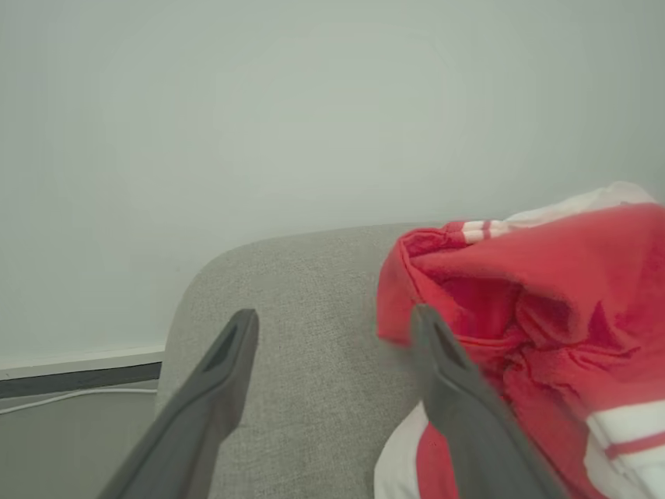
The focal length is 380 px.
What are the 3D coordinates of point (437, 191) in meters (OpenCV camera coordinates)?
(0.155, -0.086, 0.581)

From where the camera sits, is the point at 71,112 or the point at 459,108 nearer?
the point at 71,112

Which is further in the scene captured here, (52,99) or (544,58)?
(544,58)

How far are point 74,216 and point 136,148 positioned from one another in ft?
0.416

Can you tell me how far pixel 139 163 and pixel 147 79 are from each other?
0.096 metres

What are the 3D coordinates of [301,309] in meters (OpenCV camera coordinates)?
(-0.023, 0.042, 0.266)

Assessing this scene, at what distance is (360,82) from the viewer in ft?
1.530

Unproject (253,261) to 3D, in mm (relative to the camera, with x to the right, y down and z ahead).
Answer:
(-70, 11, 336)

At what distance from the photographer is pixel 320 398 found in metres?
0.199

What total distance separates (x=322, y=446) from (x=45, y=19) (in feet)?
1.502

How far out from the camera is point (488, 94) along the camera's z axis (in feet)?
1.664

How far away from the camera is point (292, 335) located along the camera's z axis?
244mm

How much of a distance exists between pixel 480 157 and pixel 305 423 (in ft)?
1.603

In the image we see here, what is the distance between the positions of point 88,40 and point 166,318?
386mm

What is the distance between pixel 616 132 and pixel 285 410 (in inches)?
25.76

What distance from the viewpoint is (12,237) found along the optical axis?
47.6 centimetres

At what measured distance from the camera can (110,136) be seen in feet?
1.442

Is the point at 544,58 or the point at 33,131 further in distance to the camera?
the point at 544,58

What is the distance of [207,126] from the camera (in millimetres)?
457

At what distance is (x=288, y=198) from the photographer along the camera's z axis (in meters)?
0.533

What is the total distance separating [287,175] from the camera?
514mm
